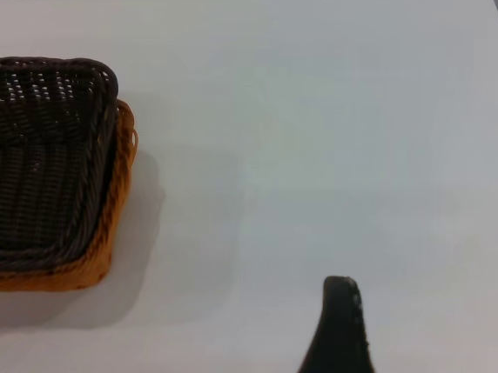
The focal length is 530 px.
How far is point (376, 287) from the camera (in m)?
0.497
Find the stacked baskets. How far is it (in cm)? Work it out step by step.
Pixel: (61, 182)
Endpoints: (69, 59), (69, 289)
Apparent size = 289 - 59 = 230 px
Actual size ≈ 22.7 cm
Depth = focal length × actual size / apparent size = 530 × 22.7 / 230 = 52.3 cm
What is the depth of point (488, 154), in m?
0.578
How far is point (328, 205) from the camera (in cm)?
54.7
